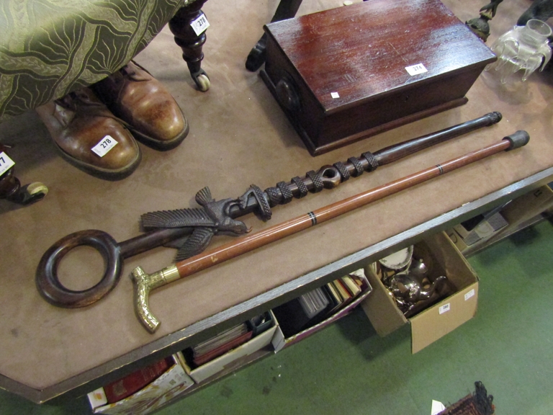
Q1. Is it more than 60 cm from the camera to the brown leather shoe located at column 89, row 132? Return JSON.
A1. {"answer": true}

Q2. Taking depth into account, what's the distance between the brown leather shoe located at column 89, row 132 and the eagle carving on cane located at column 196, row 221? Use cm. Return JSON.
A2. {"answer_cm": 26.0}

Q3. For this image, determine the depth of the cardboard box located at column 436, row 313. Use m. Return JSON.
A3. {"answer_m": 1.108}

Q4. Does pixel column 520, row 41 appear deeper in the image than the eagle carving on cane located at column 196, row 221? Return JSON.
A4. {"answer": true}

